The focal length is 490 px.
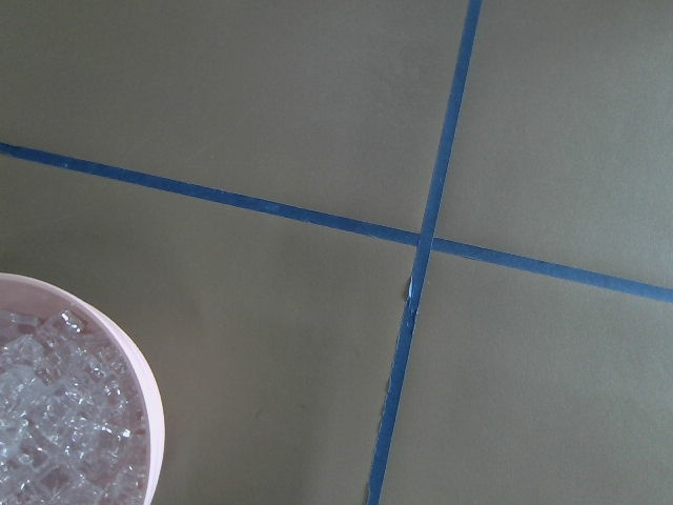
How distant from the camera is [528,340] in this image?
0.361 m

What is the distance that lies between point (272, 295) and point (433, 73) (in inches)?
8.64

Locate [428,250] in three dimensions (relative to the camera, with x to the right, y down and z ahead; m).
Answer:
(0.069, 0.000, 0.372)

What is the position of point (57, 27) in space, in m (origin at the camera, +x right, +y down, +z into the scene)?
(-0.234, -0.186, 0.404)

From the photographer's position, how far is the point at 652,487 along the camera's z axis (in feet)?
1.130

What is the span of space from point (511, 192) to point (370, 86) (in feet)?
0.458

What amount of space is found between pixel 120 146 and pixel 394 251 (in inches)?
9.17

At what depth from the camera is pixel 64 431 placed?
0.306m

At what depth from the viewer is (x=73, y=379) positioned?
1.029 ft

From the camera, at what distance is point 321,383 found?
14.08 inches

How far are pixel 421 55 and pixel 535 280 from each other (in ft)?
0.660

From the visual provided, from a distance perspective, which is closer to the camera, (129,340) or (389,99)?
(129,340)

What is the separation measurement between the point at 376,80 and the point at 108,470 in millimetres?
340

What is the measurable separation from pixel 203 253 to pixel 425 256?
17.0 cm

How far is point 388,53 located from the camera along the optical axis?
397 mm

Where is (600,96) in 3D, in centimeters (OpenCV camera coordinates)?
(21.1, -12.4, 38.9)

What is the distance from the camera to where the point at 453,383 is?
0.357 metres

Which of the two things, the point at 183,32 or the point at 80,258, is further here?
the point at 183,32

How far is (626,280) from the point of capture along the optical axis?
14.43 inches

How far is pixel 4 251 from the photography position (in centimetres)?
37.6

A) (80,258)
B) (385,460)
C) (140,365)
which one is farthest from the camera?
(80,258)

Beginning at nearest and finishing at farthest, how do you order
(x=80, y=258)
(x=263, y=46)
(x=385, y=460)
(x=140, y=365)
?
1. (x=140, y=365)
2. (x=385, y=460)
3. (x=80, y=258)
4. (x=263, y=46)

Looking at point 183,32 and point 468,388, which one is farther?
point 183,32
